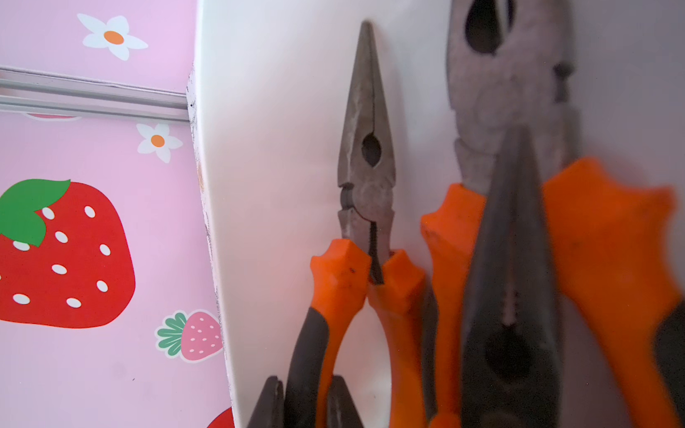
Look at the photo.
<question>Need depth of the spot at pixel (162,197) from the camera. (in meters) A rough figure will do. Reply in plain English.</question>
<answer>The spot at pixel (162,197) lies at roughly 0.41 meters from the camera.</answer>
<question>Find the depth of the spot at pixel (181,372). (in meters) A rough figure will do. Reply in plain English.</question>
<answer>The distance between the lens and the spot at pixel (181,372) is 0.38 meters.</answer>
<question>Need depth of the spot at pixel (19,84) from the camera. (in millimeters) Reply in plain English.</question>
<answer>The distance from the camera to the spot at pixel (19,84) is 296 millimeters.</answer>
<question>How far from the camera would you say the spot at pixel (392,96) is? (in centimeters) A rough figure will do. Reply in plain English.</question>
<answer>The estimated depth of the spot at pixel (392,96) from the camera is 10 centimeters.</answer>
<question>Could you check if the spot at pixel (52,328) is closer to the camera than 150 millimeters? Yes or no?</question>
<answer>No.</answer>
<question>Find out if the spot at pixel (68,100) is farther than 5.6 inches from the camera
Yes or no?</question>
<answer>Yes.</answer>
